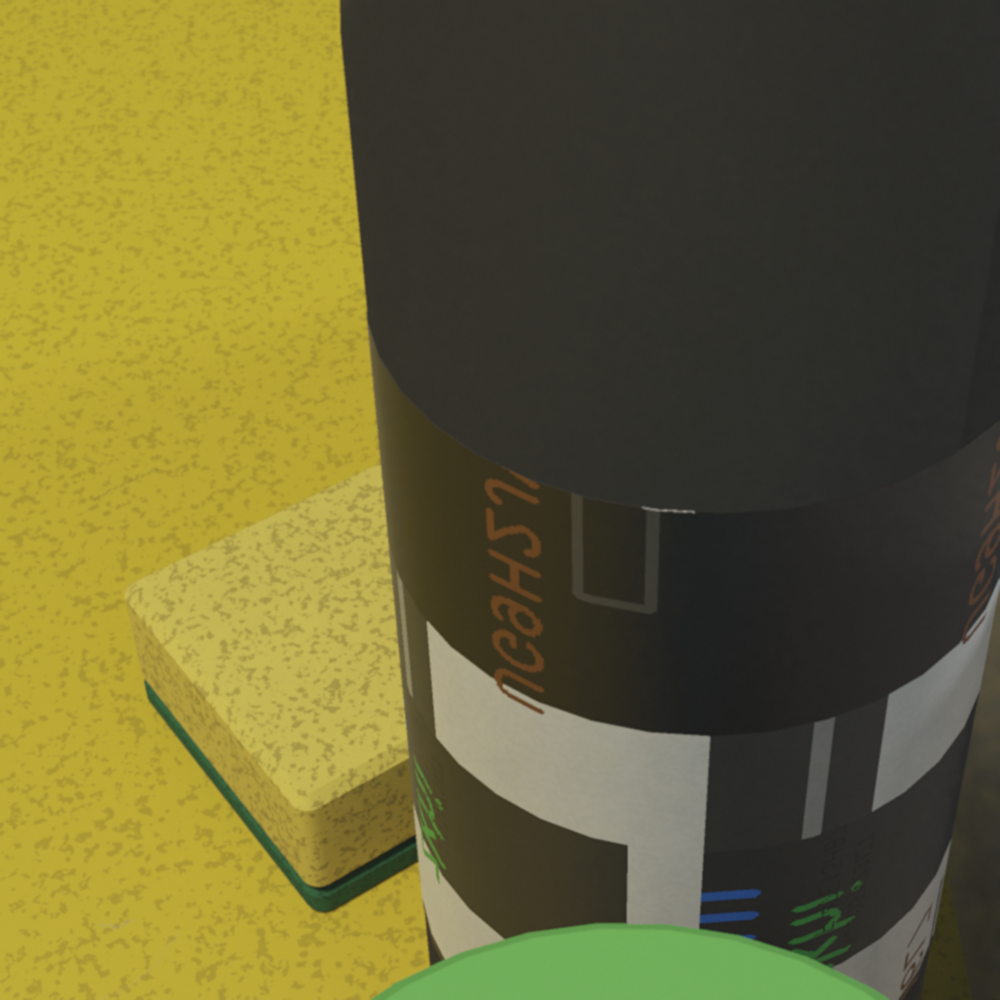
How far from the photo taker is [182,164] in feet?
1.703

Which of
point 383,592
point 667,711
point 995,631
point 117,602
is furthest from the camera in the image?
point 117,602

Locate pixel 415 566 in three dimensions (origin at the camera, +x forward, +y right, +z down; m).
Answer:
(0.240, -0.010, 0.008)

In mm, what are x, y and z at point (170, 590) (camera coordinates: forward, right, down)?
(369, -58, 16)

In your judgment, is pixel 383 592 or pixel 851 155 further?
pixel 383 592

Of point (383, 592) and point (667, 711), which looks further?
point (383, 592)

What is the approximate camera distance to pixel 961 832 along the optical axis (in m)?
0.344

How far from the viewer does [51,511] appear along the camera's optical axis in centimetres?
42.9

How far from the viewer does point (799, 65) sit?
0.178m

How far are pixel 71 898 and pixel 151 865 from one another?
1.5 cm

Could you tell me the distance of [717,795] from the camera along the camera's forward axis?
23.7cm

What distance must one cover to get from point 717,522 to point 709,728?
0.031 metres

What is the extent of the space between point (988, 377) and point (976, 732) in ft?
0.437

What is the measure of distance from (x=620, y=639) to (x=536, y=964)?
4.8 cm

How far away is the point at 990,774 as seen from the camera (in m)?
0.320

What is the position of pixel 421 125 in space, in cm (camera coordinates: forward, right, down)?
(19.2, -0.7, -3.4)

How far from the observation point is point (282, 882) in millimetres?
360

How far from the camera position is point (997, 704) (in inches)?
12.36

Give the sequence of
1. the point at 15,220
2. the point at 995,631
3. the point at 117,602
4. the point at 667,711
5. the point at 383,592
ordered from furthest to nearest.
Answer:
the point at 15,220, the point at 117,602, the point at 383,592, the point at 995,631, the point at 667,711

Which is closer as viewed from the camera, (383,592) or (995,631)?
(995,631)

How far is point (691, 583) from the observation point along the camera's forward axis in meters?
0.214

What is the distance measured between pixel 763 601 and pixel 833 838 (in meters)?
0.046

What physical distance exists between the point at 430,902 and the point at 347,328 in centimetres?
20.1
